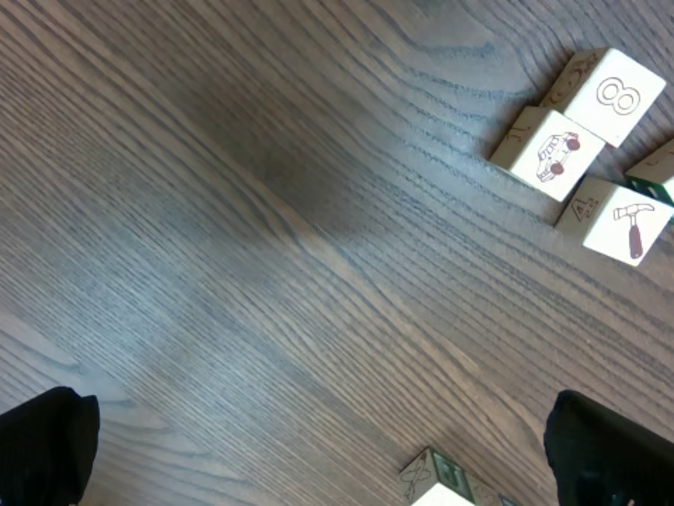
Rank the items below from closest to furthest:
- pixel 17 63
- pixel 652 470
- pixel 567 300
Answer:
1. pixel 652 470
2. pixel 17 63
3. pixel 567 300

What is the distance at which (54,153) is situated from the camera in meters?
0.226

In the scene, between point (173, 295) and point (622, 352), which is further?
point (622, 352)

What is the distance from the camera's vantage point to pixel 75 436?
8.5cm

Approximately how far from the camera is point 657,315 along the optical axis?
0.880ft

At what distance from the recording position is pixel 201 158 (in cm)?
23.0

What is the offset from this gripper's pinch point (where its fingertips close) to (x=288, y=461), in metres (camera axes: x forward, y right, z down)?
(0.202, -0.025, 0.103)

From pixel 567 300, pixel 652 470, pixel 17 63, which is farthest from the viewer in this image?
pixel 567 300

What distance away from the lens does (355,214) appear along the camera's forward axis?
0.242 metres

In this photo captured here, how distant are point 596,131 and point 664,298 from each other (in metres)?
0.123

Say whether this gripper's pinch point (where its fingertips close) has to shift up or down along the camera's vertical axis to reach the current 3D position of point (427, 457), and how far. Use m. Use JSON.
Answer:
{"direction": "down", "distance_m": 0.094}

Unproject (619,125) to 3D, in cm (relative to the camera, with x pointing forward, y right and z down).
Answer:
(20.1, 12.0, -5.4)

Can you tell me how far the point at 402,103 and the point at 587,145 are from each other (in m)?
0.084

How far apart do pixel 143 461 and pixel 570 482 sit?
28.6cm

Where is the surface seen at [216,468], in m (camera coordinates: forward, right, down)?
(0.298, -0.080, 0.144)

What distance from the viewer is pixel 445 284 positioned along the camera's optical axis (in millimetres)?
258

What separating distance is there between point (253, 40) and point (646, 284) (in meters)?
0.246

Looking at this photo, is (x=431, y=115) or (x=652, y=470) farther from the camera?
(x=431, y=115)

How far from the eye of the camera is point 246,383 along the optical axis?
276 mm

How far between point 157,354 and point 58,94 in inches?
5.99

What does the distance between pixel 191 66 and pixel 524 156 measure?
0.523ft

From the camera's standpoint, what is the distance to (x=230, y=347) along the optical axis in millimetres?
267

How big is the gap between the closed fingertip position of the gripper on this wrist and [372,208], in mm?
160

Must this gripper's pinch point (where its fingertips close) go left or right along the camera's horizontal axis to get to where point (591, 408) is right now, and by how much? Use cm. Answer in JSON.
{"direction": "right", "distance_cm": 5.3}

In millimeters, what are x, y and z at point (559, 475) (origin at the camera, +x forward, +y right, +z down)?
(93, 44, 44)

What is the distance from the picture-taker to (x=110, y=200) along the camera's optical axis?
235 millimetres
